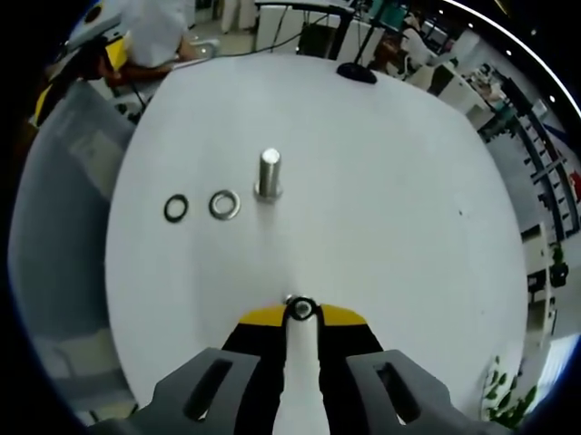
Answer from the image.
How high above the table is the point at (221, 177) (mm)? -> approximately 0mm
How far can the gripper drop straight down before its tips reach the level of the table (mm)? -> approximately 59mm
